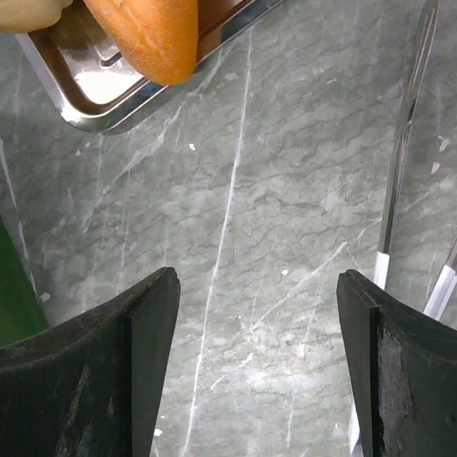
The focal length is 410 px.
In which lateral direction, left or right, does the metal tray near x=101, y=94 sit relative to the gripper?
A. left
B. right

A. left

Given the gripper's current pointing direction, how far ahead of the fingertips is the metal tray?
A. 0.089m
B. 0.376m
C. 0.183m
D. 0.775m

C. 0.183m

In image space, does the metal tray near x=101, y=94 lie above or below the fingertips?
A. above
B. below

A. above

